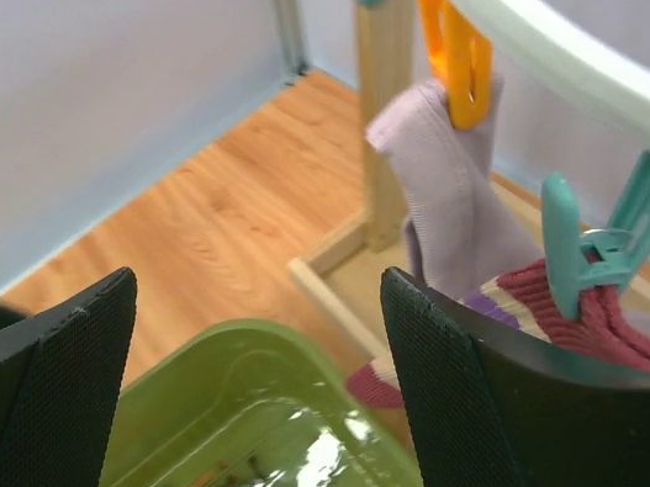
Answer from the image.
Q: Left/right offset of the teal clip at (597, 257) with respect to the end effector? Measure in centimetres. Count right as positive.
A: 10.0
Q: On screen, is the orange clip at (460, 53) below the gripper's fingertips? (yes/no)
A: No.
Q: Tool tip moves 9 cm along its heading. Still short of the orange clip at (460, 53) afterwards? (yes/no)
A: No.
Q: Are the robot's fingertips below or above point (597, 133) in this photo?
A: Below.
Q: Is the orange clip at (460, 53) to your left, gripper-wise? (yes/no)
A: No.
